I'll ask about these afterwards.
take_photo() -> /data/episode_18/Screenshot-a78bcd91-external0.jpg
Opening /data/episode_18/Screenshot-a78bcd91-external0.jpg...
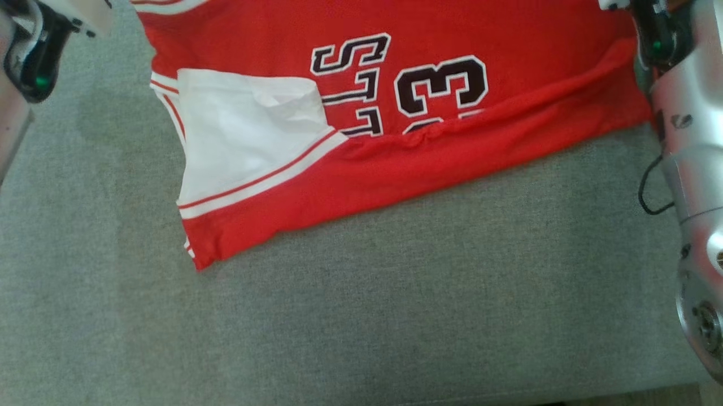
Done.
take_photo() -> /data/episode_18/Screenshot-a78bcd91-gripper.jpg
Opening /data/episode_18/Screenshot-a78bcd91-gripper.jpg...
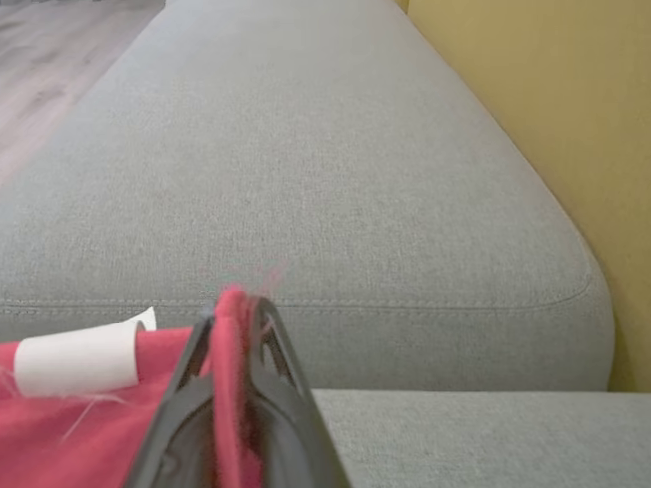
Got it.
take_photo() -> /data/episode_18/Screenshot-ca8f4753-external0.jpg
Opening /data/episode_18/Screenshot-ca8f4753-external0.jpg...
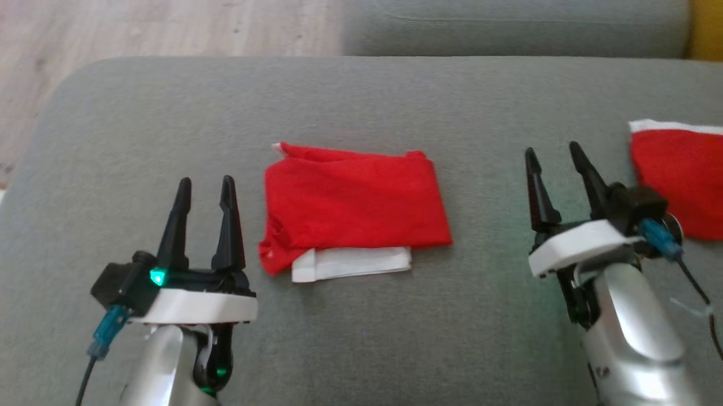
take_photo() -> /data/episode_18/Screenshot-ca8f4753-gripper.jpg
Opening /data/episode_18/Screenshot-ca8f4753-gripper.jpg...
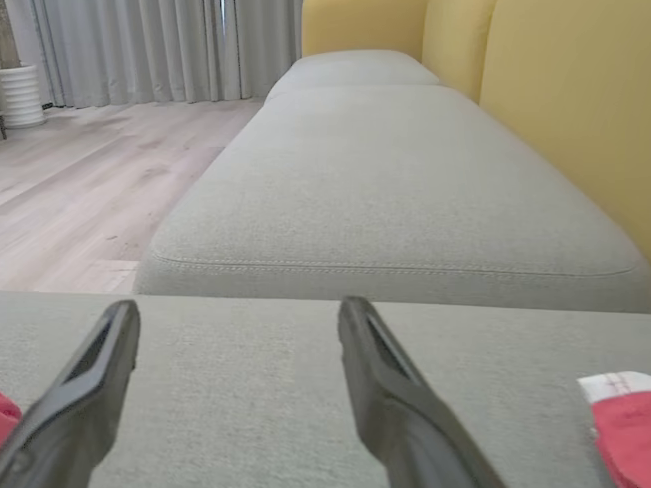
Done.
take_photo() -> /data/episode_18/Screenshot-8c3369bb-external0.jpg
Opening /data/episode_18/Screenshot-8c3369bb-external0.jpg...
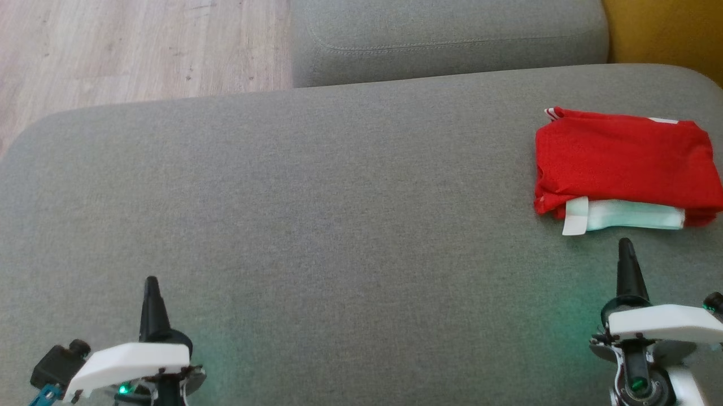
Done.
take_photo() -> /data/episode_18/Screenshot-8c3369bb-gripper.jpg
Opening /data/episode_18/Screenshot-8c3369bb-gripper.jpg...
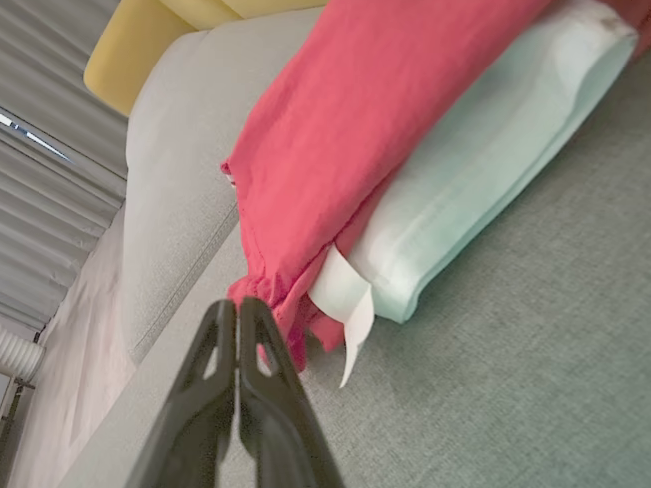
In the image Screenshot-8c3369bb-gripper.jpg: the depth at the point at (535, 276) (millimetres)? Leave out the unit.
173
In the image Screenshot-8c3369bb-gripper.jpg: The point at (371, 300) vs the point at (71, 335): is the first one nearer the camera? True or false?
True.
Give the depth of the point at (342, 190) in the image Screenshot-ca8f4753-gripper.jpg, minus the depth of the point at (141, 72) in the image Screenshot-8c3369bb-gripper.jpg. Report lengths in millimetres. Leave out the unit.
-1904
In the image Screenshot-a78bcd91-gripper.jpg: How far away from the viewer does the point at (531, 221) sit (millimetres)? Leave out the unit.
427
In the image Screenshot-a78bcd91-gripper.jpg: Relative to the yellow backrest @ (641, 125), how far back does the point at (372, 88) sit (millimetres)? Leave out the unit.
187
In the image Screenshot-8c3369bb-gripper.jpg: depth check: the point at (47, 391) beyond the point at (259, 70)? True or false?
True.
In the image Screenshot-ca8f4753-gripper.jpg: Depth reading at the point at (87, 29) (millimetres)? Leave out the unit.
3380
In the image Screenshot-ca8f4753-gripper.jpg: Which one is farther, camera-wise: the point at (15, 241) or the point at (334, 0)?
point at (334, 0)
